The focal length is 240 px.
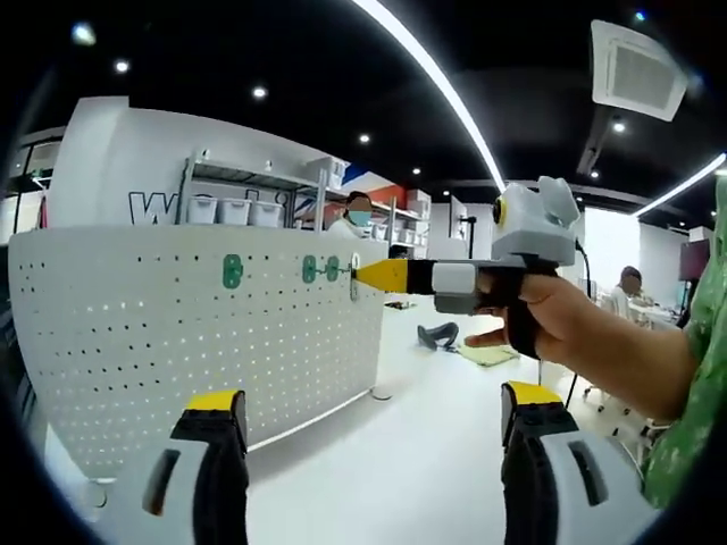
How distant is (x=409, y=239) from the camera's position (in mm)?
4345

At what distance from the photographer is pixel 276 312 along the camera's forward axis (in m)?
0.338

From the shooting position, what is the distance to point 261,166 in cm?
252.3

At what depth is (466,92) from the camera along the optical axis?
196.2 cm

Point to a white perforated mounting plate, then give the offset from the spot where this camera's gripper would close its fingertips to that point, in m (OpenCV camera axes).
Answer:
[170,329], offset (-0.238, 0.012, 0.089)

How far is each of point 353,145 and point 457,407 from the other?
3894mm

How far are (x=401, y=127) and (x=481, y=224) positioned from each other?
3.587 metres

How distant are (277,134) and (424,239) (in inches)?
136.38

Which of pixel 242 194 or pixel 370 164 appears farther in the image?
pixel 370 164

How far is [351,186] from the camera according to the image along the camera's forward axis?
150.34 inches

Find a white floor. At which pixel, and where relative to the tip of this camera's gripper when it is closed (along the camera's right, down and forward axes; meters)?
[454,396], offset (0.224, 0.256, 0.416)

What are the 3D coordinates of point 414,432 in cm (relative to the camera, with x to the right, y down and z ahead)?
(9.1, 31.3, 41.1)

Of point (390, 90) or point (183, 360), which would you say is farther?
point (390, 90)

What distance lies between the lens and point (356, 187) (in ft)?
12.838

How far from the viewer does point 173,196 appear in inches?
68.56

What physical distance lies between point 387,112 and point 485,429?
10.917 feet

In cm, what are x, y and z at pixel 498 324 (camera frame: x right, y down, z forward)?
(73.1, 26.1, 121.0)

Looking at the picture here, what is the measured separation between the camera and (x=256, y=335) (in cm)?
31.4

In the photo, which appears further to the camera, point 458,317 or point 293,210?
point 293,210
